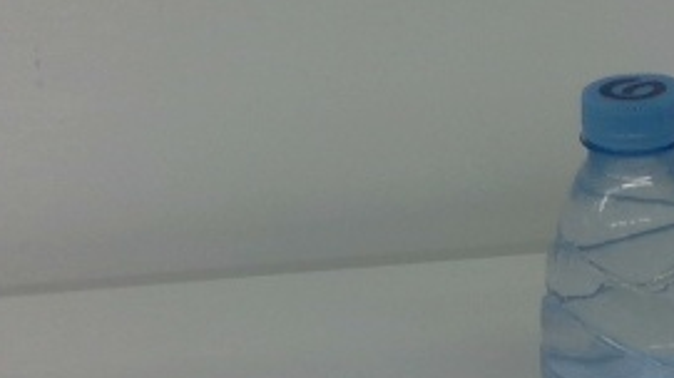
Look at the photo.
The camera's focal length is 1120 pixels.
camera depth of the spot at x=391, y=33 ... 61.2cm.
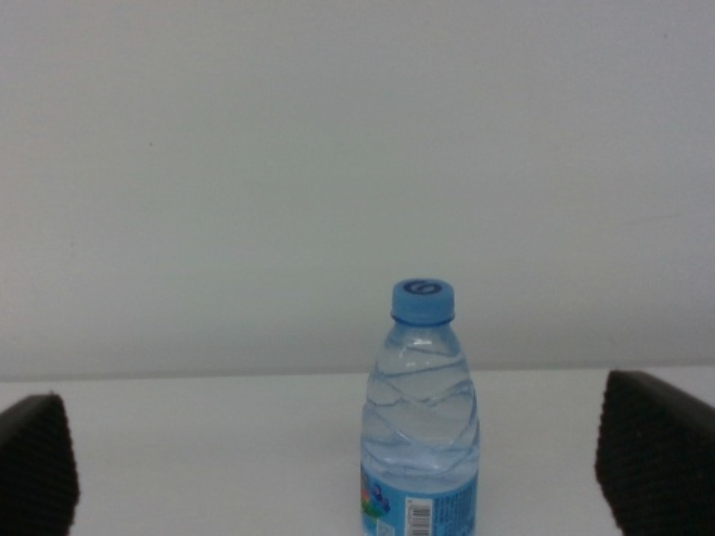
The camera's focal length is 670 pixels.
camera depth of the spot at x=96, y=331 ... 63.7cm.
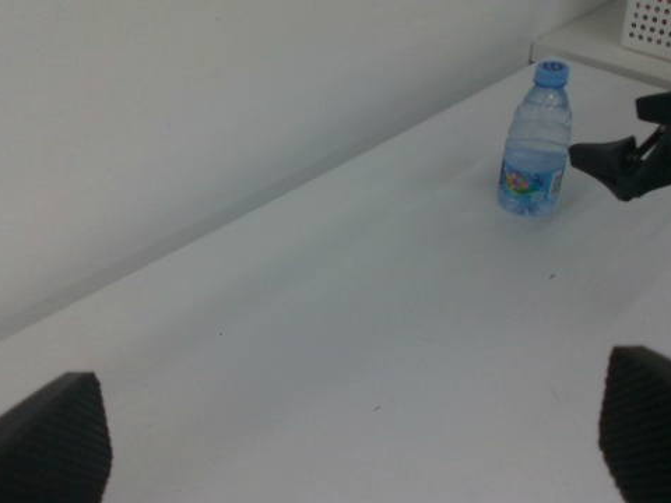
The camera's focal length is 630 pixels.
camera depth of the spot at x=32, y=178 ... 59.7cm.
